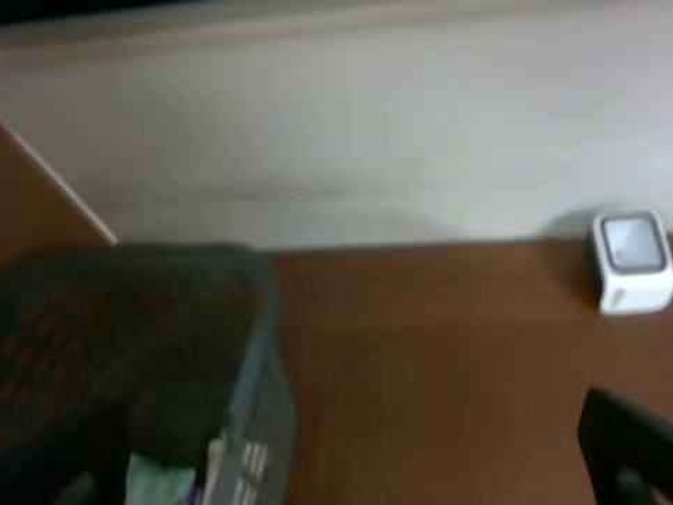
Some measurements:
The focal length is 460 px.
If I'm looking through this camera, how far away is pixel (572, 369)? 582 mm
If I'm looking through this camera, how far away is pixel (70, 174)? 711 mm
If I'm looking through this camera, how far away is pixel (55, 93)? 597 mm
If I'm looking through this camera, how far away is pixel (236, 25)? 508 mm
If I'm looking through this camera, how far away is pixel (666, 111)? 522 mm
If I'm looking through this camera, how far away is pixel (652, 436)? 71 mm
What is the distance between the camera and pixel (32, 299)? 481 mm
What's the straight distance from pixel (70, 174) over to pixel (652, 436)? 800 mm
